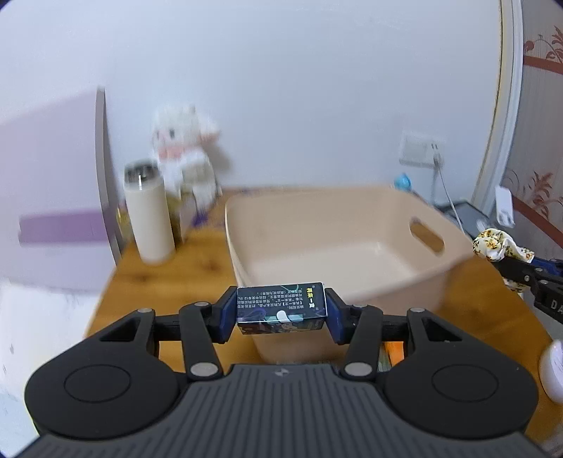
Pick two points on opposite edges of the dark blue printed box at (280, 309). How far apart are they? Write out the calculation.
Real span ~ 2.6 cm
Edge pixels: (279, 285), (282, 332)
Span in pixels = sqrt((282 - 279)**2 + (332 - 285)**2) = 47 px
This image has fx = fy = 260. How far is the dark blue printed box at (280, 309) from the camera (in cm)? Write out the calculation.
Depth = focal length * real span / span in pixels = 260 * 2.6 / 47 = 14.4 cm
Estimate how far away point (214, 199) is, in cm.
57.9
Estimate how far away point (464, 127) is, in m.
0.649
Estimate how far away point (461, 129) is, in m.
0.651
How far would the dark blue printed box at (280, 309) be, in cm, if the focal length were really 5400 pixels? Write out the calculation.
Depth = focal length * real span / span in pixels = 5400 * 2.6 / 47 = 298.7 cm
